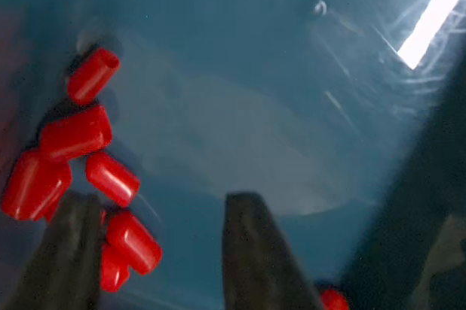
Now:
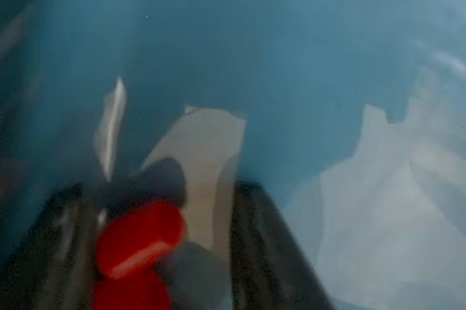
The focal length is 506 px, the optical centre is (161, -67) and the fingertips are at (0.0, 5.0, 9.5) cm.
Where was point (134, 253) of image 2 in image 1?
[88, 80]
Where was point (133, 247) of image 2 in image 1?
[87, 76]
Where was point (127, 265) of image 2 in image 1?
[84, 90]
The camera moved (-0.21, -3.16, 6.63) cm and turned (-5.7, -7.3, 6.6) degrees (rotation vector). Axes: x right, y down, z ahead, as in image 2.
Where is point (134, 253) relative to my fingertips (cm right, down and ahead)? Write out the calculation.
Match in image 1: (88, 80)
Lens distortion: small
With the camera's turn undone = (88, 80) rotated by (5.7, 7.3, -6.6) degrees = (168, 29)
Disparity in y = 29 - 253 = -224 px
Pixels from centre = 29 - (-67) = 96 px
Depth = (focal length * move down - pixels from centre * move ahead) / disparity = (506 * (-3.16) - 96 * 6.63) / (-224) = (-1598.96 - 636.48) / (-224) = -2235.44 / (-224) = 10.0 cm
Right of the camera: about -0.5 cm
Down from the camera: about 5.9 cm
From the fingertips = (right, down, depth) - fingertips = (-0.5, 5.9, 10.0) - (0.0, 5.0, 9.5) = (-0.5, 0.9, 0.5) cm
Would closing now pinch that exact spot? maybe
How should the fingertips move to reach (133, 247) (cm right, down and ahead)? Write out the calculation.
Match in image 1: (87, 76)
Lens distortion: small
With the camera's turn undone = (87, 76) rotated by (5.7, 7.3, -6.6) degrees = (166, 26)
Disparity in y = 26 - 247 = -221 px
Pixels from centre = 26 - (-67) = 93 px
Depth = (focal length * move down - pixels from centre * move ahead) / disparity = (506 * (-3.16) - 93 * 6.63) / (-221) = (-1598.96 - 616.59) / (-221) = -2215.55 / (-221) = 10.0 cm
Right of the camera: about -0.5 cm
Down from the camera: about 5.8 cm
From the fingertips = (right, down, depth) - fingertips = (-0.5, 5.8, 10.0) - (0.0, 5.0, 9.5) = (-0.5, 0.8, 0.5) cm
Would closing now pinch that exact spot? yes
